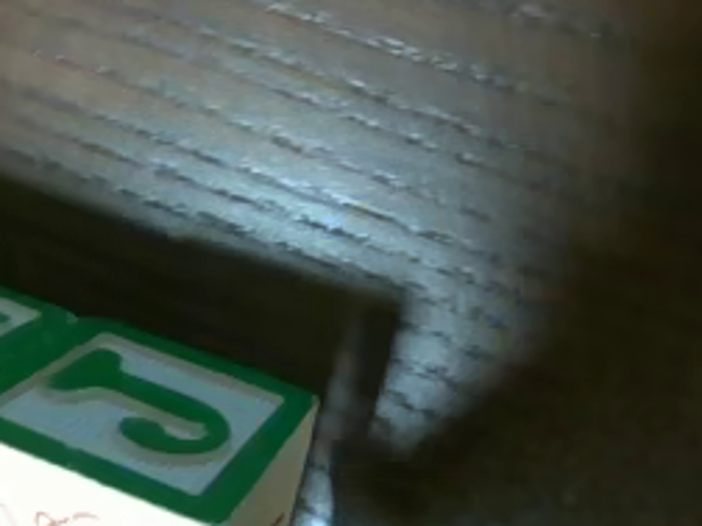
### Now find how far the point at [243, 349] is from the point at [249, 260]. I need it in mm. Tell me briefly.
10 mm or so.

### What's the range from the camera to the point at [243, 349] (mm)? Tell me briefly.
100 mm from the camera.

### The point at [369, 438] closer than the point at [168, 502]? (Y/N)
N

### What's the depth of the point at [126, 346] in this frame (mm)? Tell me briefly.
Somewhere near 97 mm.

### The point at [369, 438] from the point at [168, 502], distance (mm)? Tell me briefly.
30 mm or so.

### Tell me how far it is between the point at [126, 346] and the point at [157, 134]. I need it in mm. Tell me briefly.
That's roughly 23 mm.

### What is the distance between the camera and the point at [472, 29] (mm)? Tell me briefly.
It's roughly 86 mm from the lens.

